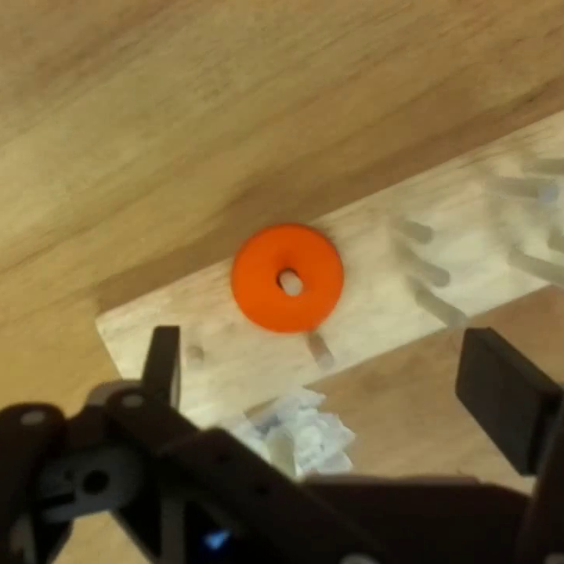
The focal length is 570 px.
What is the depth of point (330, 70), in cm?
19.2
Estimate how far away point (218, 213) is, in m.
0.203
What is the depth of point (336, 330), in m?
0.203
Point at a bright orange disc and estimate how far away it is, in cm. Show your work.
Position in the image: (289, 247)
Opposite edges: (231, 278), (343, 278)
Apparent span = 343 - 231 = 112 px
Physical span: about 3.7 cm
Distance from the camera = focal length * physical span / apparent span = 570 * 3.7 / 112 = 18.8 cm
